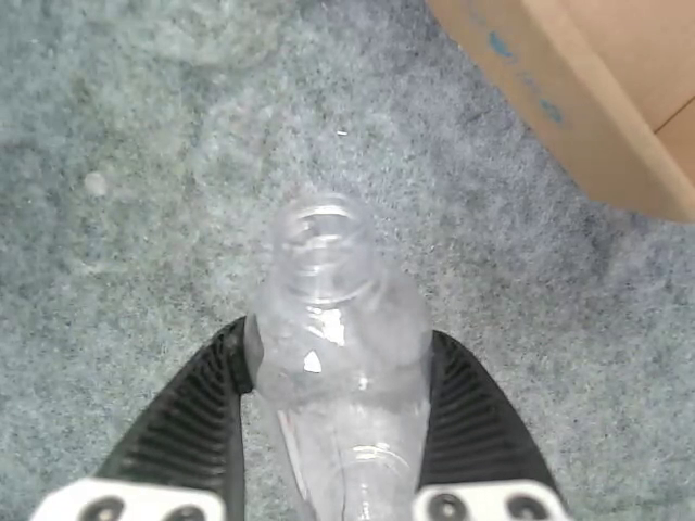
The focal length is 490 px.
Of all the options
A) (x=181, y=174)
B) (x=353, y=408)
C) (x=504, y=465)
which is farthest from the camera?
(x=181, y=174)

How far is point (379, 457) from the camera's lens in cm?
12.2

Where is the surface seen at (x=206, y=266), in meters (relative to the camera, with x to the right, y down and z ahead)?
(-0.048, 0.003, 0.172)

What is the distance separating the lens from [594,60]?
0.114m

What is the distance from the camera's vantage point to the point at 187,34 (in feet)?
0.504

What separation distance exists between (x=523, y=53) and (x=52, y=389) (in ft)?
0.628

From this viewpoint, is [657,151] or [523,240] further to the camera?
[523,240]

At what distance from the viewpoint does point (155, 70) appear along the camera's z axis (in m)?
0.156

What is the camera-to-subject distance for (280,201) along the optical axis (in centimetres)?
16.7

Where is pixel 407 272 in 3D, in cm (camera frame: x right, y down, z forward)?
(2.3, 0.5, 17.5)

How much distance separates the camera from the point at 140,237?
16.9 centimetres

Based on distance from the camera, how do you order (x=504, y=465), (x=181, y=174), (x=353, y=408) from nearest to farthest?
(x=504, y=465), (x=353, y=408), (x=181, y=174)

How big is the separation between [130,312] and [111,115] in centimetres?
6.7

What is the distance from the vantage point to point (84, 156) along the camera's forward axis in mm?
162

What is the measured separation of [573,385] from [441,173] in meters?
0.097

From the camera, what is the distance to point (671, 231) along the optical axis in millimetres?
175

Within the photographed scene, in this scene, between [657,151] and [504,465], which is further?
[657,151]

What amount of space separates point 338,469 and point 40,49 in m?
0.153

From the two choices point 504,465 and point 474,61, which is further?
point 474,61

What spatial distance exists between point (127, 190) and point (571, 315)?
0.163 m

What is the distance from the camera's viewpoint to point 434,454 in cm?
8.8

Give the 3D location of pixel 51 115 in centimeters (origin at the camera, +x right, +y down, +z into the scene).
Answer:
(-9.3, -4.6, 15.8)

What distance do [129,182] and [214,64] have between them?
0.157 feet
